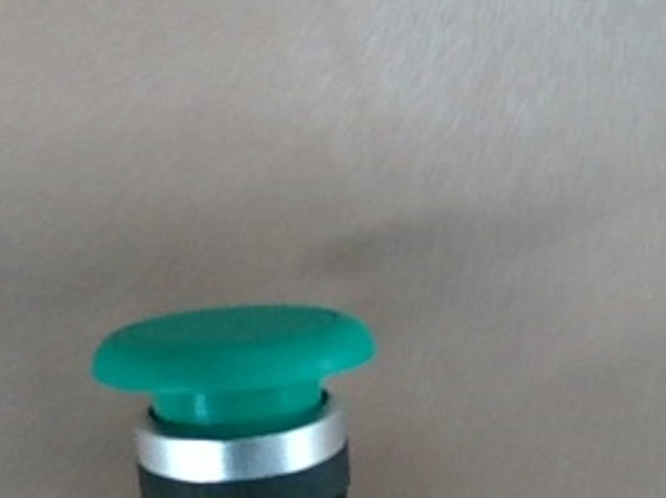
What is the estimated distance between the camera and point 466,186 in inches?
7.29

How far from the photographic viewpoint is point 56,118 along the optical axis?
18.2 centimetres

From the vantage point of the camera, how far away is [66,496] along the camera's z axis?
0.191 m

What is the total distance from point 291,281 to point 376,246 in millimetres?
18

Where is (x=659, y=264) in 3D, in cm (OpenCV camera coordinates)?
(6.3, 0.3, 18.8)

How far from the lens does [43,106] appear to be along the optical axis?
18.1 cm

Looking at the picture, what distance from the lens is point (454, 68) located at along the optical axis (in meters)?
0.182

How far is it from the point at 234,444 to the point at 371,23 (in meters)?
0.088

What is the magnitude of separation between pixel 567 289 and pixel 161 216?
7.9 cm

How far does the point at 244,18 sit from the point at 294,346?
75 mm

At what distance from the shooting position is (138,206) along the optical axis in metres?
0.184

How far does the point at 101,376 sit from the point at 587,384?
0.101 meters

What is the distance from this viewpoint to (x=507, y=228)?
18.6cm

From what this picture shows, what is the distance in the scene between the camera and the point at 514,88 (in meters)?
0.183

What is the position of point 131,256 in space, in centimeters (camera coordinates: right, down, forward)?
(-3.9, 0.2, 18.5)

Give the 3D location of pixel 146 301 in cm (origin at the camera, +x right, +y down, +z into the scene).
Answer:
(-3.6, 1.0, 18.7)

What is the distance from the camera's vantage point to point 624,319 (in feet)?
0.620

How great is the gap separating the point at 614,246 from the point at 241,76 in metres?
0.078
